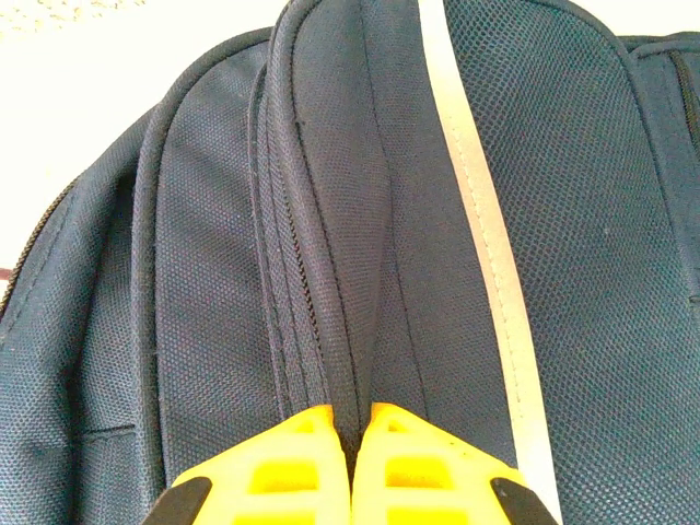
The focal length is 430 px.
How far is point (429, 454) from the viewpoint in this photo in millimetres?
71

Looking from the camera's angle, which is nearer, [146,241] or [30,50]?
[146,241]

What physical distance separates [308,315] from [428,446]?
36mm

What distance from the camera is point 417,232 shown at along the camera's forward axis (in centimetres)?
12.9

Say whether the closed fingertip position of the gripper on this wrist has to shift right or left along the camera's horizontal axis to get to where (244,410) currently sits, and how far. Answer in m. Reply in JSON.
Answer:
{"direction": "left", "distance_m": 0.028}

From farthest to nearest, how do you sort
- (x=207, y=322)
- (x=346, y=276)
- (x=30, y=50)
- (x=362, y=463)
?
(x=30, y=50) > (x=207, y=322) > (x=346, y=276) > (x=362, y=463)

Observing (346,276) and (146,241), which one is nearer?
(346,276)

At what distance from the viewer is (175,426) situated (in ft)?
0.358

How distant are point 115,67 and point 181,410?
1.768ft

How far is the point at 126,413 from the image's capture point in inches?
5.06

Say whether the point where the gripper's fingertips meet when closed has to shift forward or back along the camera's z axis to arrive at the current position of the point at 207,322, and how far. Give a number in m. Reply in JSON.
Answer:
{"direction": "forward", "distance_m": 0.023}

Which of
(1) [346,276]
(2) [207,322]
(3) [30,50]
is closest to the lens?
(1) [346,276]

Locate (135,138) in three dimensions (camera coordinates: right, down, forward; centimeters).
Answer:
(-6.8, -4.1, 13.6)

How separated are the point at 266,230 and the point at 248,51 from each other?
68 millimetres

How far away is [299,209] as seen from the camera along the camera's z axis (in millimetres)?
92

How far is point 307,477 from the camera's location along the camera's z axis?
68 millimetres

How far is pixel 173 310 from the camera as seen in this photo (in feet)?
0.380

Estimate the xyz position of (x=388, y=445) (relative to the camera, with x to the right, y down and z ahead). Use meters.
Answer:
(0.007, 0.030, 0.073)

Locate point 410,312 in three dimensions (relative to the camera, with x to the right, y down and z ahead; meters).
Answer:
(0.017, 0.013, 0.124)

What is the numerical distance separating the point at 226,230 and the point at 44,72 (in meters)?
0.602

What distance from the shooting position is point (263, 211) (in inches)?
4.46

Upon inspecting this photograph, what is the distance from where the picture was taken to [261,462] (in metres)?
0.069

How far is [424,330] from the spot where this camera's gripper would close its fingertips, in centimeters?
4.0

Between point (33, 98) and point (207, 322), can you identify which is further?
point (33, 98)

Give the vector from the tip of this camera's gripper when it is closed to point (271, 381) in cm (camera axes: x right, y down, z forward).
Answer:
(-2.1, -0.5, 2.0)

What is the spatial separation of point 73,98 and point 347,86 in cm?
55.7

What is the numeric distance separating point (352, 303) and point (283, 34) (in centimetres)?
6.7
